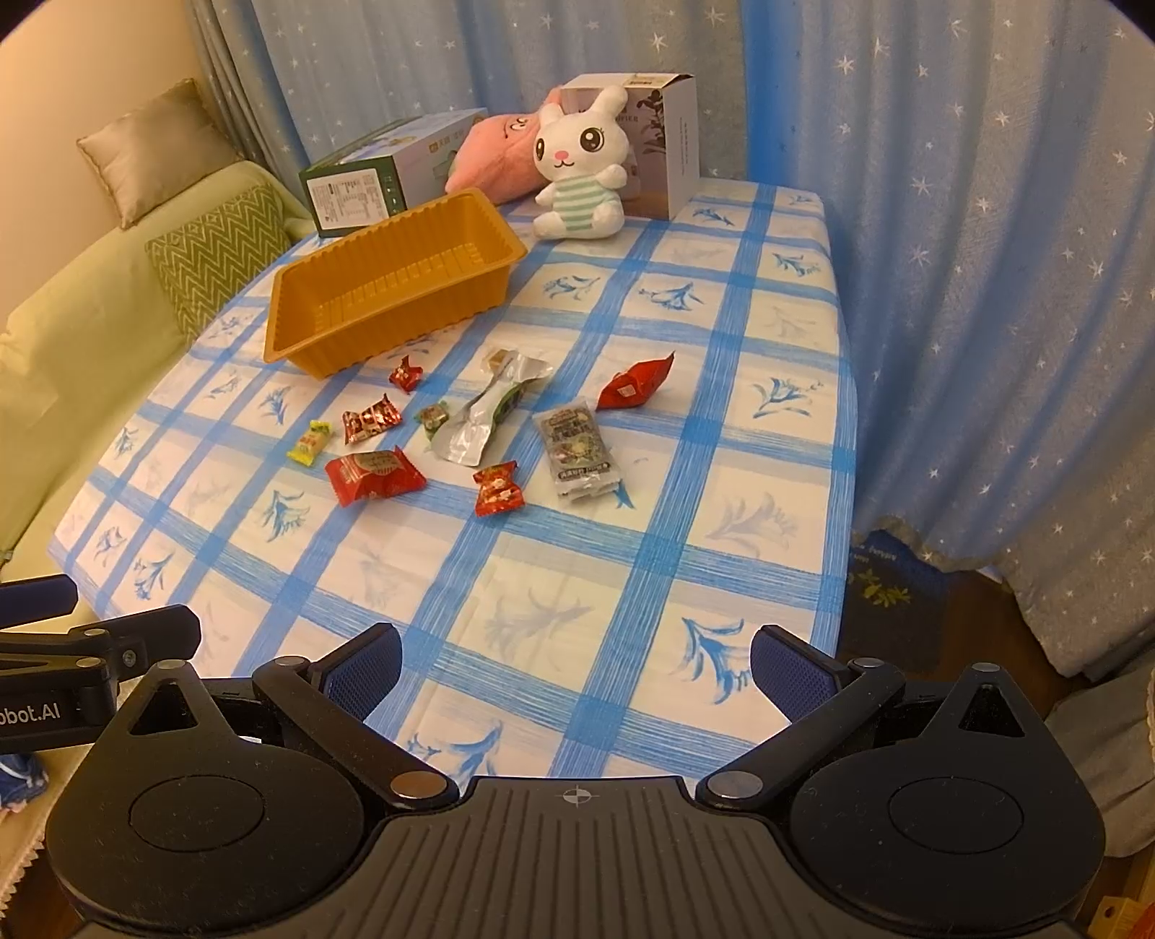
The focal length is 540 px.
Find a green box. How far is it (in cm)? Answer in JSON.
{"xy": [390, 170], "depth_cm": 61.5}
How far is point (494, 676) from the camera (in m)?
0.305
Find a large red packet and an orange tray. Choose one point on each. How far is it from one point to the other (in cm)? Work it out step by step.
Large red packet: at (632, 386), depth ≈ 39.9 cm
Orange tray: at (419, 271), depth ≈ 59.7 cm
Offset across the image ≈ 30.2 cm
Depth offset = 59.7 - 39.9 = 19.8 cm
Total distance = √(offset across the image² + depth offset²) = √(30.2² + 19.8²) = 36.1 cm
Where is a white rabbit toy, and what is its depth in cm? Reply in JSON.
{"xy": [579, 151], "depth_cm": 51.2}
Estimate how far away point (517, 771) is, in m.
0.269
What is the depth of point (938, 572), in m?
1.053
